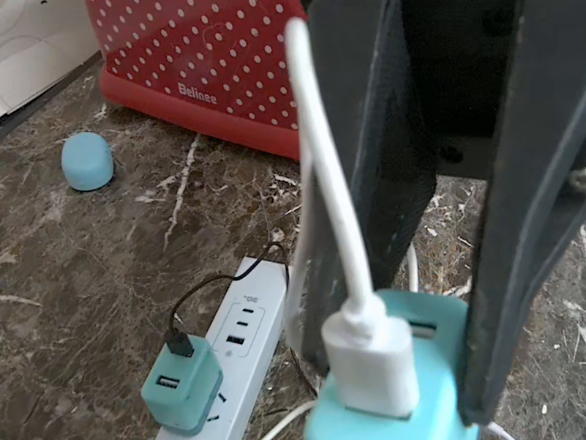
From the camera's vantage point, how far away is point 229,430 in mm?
316

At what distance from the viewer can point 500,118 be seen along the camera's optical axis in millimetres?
90

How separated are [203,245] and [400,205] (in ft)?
1.132

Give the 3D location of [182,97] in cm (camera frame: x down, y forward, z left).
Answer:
(-11.7, 53.9, 10.7)

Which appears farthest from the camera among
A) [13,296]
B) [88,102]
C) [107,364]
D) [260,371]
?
[88,102]

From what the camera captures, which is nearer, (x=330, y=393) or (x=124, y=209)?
(x=330, y=393)

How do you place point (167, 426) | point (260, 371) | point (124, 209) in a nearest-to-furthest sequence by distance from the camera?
point (167, 426)
point (260, 371)
point (124, 209)

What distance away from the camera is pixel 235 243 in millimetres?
463

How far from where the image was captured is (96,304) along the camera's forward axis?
0.426m

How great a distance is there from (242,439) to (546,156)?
30.9 centimetres

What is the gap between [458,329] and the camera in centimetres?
9.3

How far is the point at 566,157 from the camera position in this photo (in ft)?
0.278

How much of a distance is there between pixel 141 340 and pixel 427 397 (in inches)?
13.83

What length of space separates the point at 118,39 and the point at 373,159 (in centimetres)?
49.2

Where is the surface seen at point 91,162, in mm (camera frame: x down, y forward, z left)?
(-50, 506, 182)

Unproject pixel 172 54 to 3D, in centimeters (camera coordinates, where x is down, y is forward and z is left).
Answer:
(-14.9, 50.9, 11.1)

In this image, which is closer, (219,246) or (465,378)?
(465,378)

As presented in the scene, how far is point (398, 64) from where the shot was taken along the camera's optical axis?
0.382ft

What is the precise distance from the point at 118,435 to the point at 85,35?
53.8 centimetres

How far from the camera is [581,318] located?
386 mm

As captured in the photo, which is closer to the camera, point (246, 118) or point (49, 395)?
point (49, 395)

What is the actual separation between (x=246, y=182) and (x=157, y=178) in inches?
3.41

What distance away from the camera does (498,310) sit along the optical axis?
8.3cm
